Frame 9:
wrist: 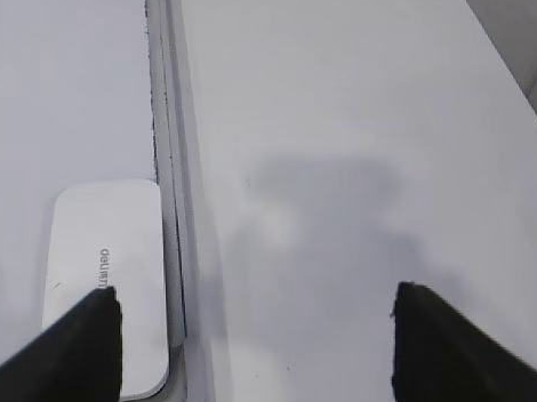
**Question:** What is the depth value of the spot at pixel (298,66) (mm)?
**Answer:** ~465 mm.

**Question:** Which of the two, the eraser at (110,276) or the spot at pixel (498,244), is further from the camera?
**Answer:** The spot at pixel (498,244).

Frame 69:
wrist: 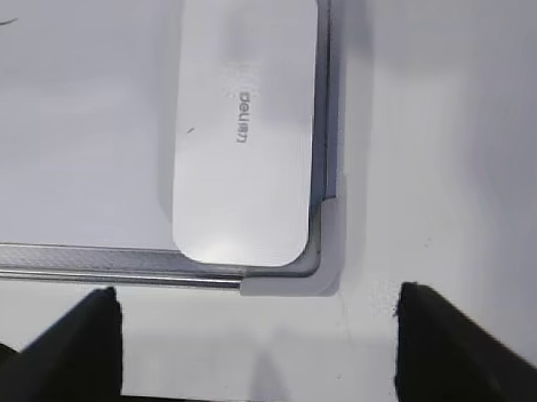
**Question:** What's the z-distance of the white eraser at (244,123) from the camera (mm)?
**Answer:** ~248 mm.

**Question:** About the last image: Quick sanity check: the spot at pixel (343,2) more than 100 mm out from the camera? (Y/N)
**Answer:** Y.

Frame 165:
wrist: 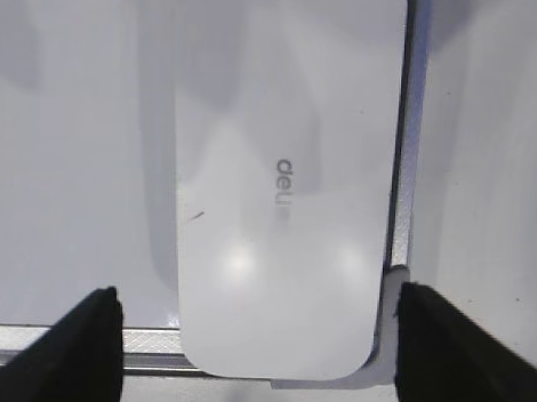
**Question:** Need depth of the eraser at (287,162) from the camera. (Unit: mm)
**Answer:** ~158 mm.

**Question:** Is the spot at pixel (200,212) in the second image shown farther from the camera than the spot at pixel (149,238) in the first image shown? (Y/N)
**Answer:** N.

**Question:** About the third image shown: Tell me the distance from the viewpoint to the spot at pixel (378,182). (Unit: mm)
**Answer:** ~159 mm.

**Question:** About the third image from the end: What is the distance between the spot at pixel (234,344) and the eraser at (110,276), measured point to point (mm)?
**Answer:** ~81 mm.

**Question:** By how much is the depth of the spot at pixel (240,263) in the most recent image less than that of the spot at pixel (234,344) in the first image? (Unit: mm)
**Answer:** 153 mm.

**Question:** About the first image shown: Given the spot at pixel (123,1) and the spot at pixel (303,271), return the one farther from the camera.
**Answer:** The spot at pixel (123,1).

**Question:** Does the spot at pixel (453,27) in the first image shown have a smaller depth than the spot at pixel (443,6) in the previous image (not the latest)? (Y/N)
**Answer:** N.

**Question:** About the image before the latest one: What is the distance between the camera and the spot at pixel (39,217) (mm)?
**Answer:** ~285 mm.

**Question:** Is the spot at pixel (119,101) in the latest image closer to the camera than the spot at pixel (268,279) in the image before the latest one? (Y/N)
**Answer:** Y.

